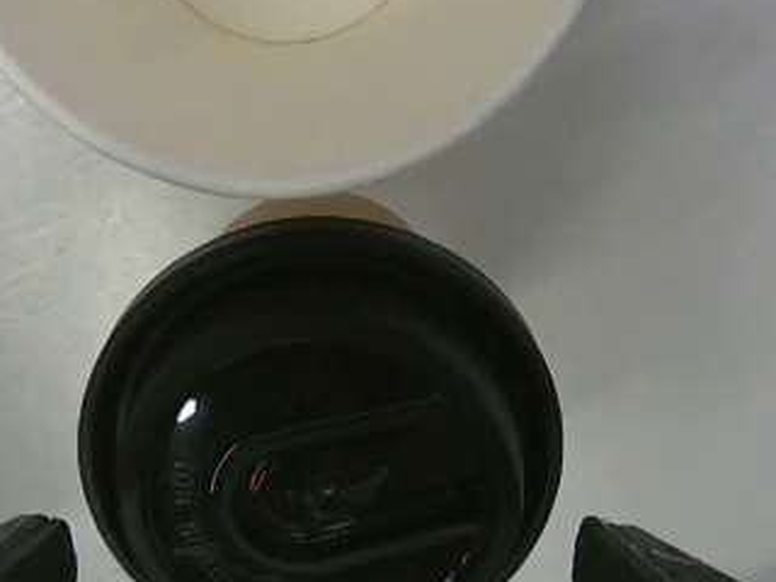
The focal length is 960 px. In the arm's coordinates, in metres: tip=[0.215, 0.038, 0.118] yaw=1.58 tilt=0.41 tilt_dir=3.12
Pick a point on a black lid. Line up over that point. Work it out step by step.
Black lid: pixel (321, 415)
Where the gripper would land: (306, 447)
Offset right in the picture ≈ 0.002 m
Offset up in the picture ≈ 0.006 m
Picture right, in the arm's axes = (cos(yaw), sin(yaw)) = (cos(1.58), sin(1.58)) = (-0.009, 1.000)
Picture up, in the arm's axes = (-sin(yaw), cos(yaw)) = (-1.000, -0.009)
Move = offset right × picture right + offset up × picture up = 0.002 × (-0.009, 1.000) + 0.006 × (-1.000, -0.009) = (-0.006, 0.002) m
Goal = tip + move = (0.215, 0.038) + (-0.006, 0.002) = (0.209, 0.040) m
Distance to move = √((-0.006)² + 0.002²) = 0.006 m
Lined up before the move (within 0.02 m)? 0.006 < 0.02, so yes
